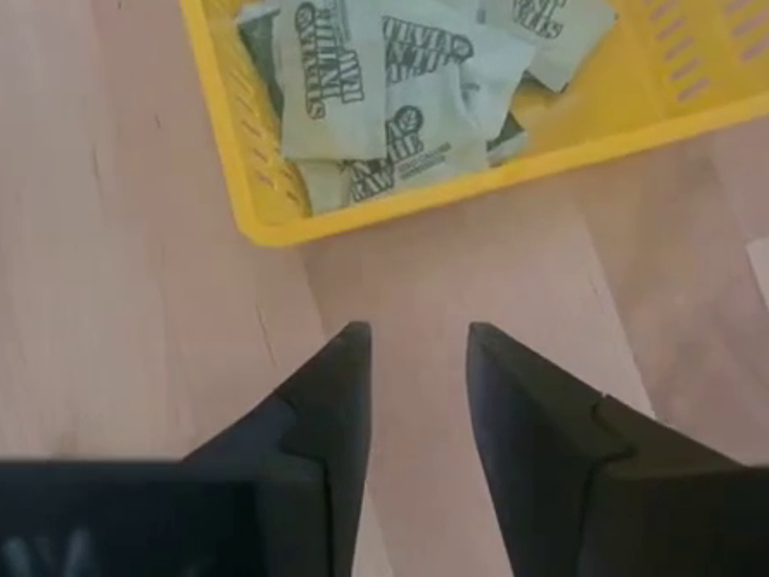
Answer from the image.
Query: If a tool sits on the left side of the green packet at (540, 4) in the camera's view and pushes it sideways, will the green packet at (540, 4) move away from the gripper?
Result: yes
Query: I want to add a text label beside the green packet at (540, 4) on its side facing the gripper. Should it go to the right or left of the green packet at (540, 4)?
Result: left
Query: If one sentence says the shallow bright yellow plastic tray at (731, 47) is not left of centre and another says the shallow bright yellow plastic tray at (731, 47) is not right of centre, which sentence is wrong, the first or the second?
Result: the second
